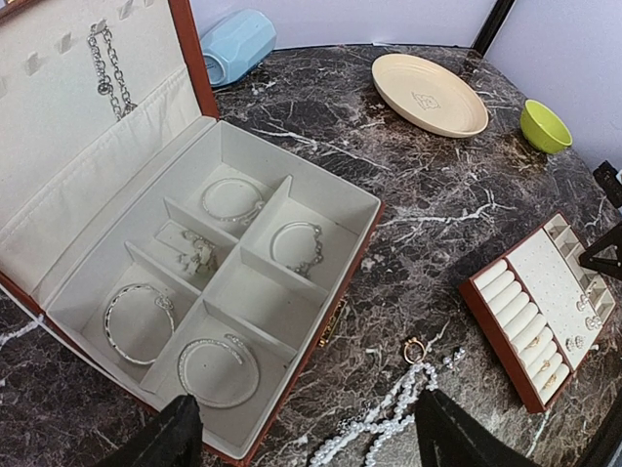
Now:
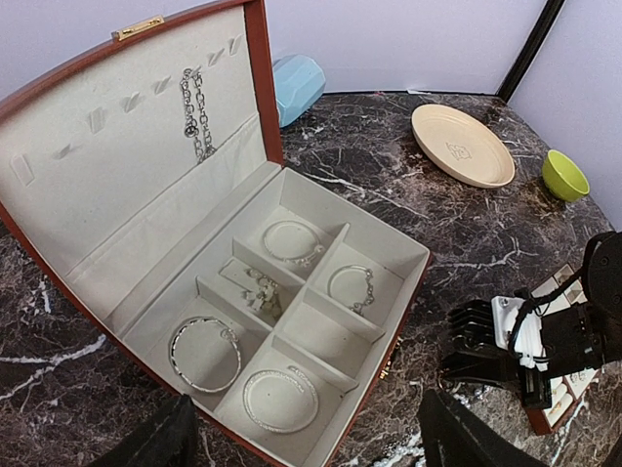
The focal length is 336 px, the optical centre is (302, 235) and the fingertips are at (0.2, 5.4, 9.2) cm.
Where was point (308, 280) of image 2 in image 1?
[241, 239]
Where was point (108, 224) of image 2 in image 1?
[22, 191]
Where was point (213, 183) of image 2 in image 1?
[136, 141]
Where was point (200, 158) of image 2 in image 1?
[119, 116]
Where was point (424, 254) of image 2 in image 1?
[375, 205]
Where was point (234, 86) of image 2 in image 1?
[154, 38]
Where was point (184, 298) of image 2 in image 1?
[115, 265]
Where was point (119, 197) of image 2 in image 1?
[31, 163]
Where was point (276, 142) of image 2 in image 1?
[209, 94]
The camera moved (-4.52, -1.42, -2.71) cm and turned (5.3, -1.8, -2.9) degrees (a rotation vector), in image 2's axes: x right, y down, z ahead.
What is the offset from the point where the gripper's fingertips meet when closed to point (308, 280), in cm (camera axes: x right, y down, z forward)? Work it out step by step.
Match in image 1: (241, 239)
Lens distortion: small
Without the rotation = (241, 239) rotated by (-5.3, 1.8, 2.9) degrees = (251, 267)
Disparity in x = 251 - 308 = -57 px
Pixels from centre = 251 - 302 = -51 px
Depth = (focal length · move right - pixels from centre · move ahead) / disparity = (336 · (-4.52) - (-51) · (-2.71)) / (-57) = (-1518.72 - 138.21) / (-57) = -1656.93 / (-57) = 29.1 cm
Right of the camera = (x - centre x) · depth / focal length = (308 - 302) · 29.1 / 336 = 0.5 cm
Down from the camera = (y - centre y) · depth / focal length = (280 - 235) · 29.1 / 336 = 3.9 cm
From the fingertips = (right, down, depth) - fingertips = (0.5, 3.9, 29.1) - (0.2, 5.4, 9.2) = (0.3, -1.5, 19.9) cm
Between the fingers? no
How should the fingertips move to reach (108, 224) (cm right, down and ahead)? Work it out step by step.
Match in image 1: (22, 191)
Lens distortion: too large to triangulate
Estimated depth ≈ 19.8 cm
Right of the camera ≈ -12.9 cm
Down from the camera ≈ -0.7 cm
From the fingertips = (right, down, depth) - fingertips = (-12.9, -0.7, 19.8) - (0.2, 5.4, 9.2) = (-13.1, -6.1, 10.6) cm
Between the fingers? no
